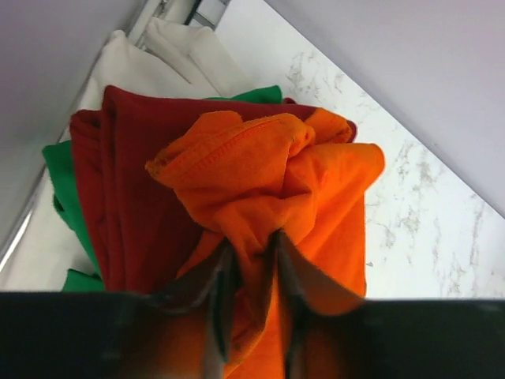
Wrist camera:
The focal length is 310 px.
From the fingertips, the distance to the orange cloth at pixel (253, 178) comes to 0.033 meters.
